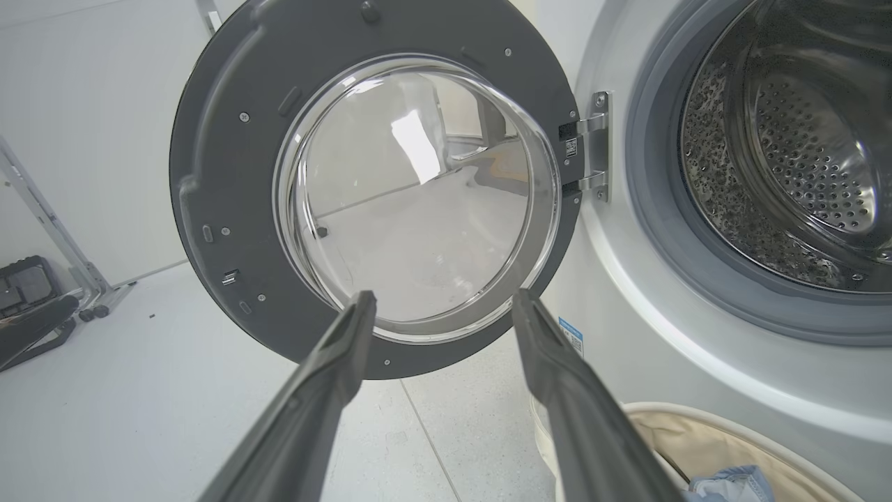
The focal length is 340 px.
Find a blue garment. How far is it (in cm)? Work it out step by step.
Location: (739, 483)
Endpoints: (690, 483), (768, 483)
Size in the image = 768 - 690 = 78 px
Actual size ≈ 7.1 cm
Distance = focal length · actual size / size in the image = 340 · 7.1 / 78 = 30.9 cm
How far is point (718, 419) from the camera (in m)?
0.367
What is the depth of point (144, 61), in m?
1.487
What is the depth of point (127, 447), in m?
0.820
